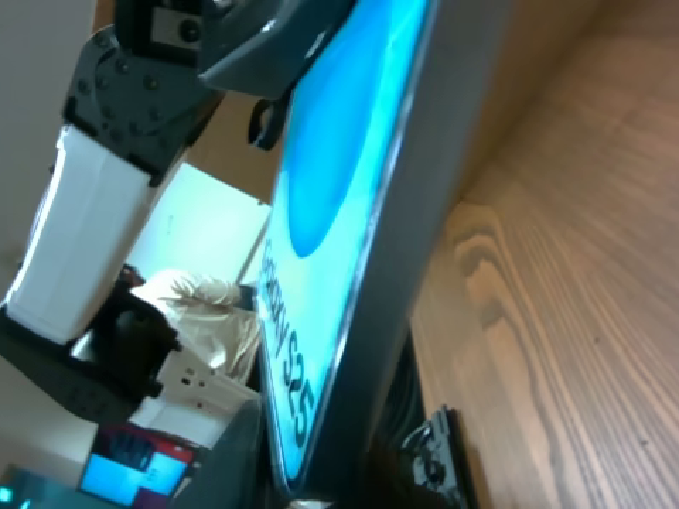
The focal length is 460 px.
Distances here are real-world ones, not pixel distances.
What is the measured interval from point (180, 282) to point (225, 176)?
3.890ft

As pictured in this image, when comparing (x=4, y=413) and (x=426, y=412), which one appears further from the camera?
(x=4, y=413)

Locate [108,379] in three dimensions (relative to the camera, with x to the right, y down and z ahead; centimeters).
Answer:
(-17.9, 9.7, 33.9)

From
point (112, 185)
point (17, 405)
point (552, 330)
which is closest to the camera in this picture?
point (112, 185)

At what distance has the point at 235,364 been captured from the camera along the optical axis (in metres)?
1.884

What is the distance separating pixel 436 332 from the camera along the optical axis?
2.426 feet

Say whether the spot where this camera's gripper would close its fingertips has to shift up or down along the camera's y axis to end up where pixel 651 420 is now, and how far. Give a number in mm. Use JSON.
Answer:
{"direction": "down", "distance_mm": 91}

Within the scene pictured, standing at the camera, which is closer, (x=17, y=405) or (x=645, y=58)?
(x=645, y=58)

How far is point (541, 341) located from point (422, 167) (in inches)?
20.53

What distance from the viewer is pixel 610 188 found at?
52.2cm

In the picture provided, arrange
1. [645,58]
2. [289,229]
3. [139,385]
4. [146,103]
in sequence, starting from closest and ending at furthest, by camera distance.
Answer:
[289,229] < [146,103] < [139,385] < [645,58]

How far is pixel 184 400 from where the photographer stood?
0.374 metres

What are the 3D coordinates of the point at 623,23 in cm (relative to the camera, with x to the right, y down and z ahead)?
(37.4, -30.7, 64.0)

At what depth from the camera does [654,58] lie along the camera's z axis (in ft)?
1.812

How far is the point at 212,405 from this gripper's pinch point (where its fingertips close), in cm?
32.3

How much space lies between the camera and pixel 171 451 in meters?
1.548

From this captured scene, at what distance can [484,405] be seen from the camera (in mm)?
554

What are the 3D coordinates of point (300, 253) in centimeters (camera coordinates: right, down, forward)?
(-0.7, 0.0, 7.7)

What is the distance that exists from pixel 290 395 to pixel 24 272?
1.000 ft

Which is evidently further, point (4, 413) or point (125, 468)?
point (4, 413)

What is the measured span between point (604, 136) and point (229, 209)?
2.443m

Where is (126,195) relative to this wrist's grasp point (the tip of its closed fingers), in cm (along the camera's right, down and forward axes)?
(-11.6, -6.9, 16.3)

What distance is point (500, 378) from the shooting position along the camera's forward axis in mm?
549

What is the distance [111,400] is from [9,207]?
293.2 centimetres

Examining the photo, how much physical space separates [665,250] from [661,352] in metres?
0.095

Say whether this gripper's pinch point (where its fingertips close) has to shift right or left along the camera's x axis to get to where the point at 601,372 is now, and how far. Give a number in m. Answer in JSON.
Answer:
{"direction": "right", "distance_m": 0.240}

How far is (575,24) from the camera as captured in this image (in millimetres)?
729
